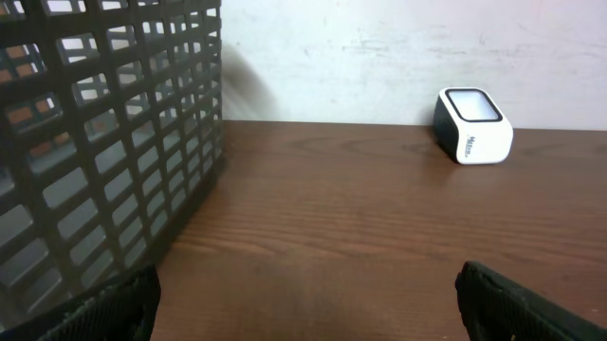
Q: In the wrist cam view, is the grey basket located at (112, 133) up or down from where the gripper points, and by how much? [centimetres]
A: up: 0.6
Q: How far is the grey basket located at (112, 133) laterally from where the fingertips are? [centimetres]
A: left: 12.7
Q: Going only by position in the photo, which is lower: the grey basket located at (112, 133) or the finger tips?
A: the finger tips
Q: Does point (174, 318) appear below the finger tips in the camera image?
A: yes
